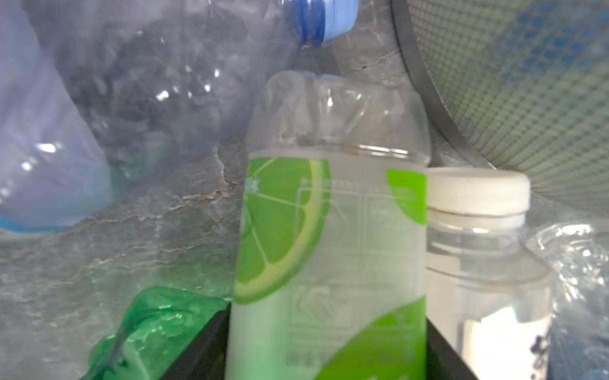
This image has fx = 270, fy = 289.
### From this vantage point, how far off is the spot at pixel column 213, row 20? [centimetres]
roughly 11.4 cm

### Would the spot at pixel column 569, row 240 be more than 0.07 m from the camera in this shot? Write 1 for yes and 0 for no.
1

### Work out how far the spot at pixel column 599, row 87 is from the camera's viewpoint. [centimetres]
roughly 5.9 cm

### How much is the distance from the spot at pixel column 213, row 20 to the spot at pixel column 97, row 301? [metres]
roughly 0.131 m

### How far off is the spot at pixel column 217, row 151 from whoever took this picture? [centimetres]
roughly 12.3 cm

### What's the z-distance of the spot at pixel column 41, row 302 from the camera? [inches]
roughly 5.1 in

